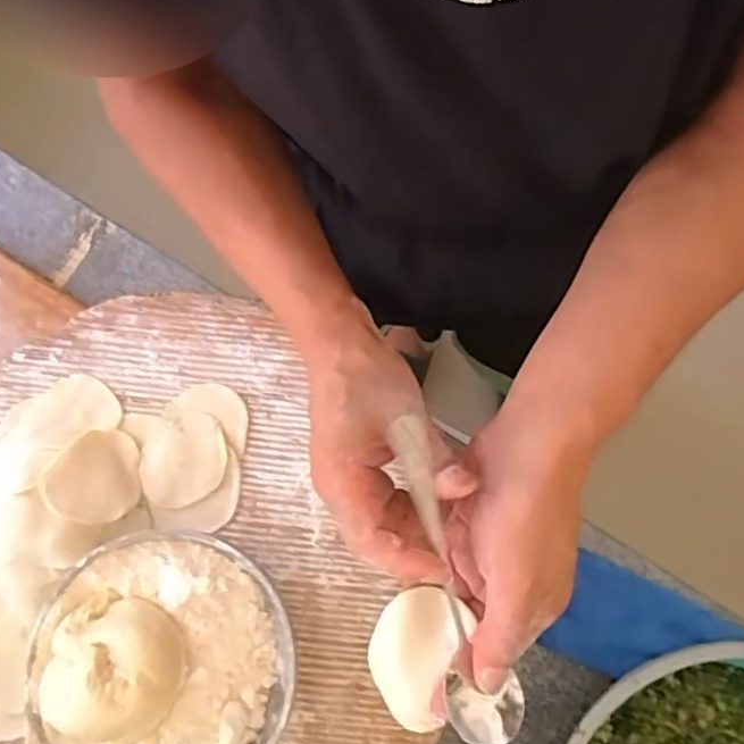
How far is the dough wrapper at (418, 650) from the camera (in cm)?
38.3
